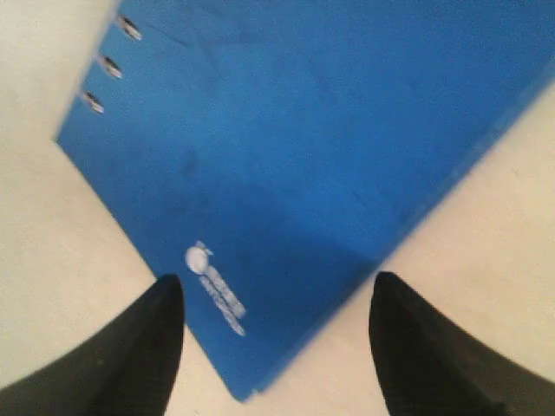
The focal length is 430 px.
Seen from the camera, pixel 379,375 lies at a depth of 11.2 centimetres.
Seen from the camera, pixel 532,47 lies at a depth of 10.8 centimetres.
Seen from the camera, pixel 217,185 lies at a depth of 16.2 centimetres.
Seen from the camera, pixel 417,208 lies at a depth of 12.4 centimetres.
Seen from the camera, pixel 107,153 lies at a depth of 19.4 centimetres.
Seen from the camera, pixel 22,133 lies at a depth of 27.7 centimetres.
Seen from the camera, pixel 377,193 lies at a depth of 12.9 centimetres.
